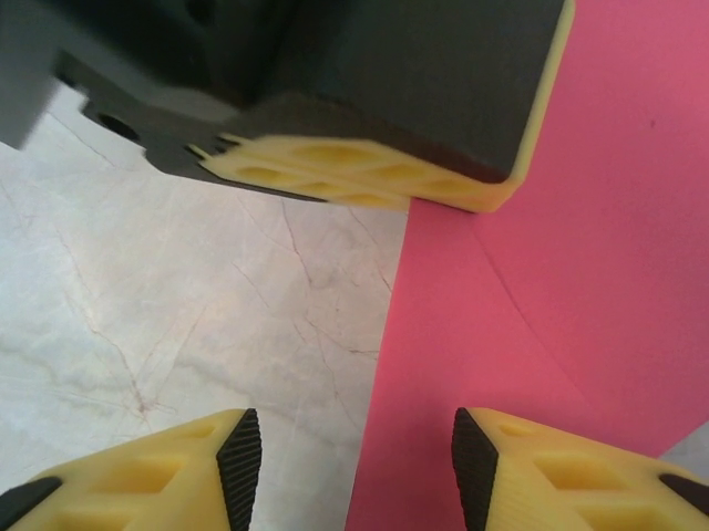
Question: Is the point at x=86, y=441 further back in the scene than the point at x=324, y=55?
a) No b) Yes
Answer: b

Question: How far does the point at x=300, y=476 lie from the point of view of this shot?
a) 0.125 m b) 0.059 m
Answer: a

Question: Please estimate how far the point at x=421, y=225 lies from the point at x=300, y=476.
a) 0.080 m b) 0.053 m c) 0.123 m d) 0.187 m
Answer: a

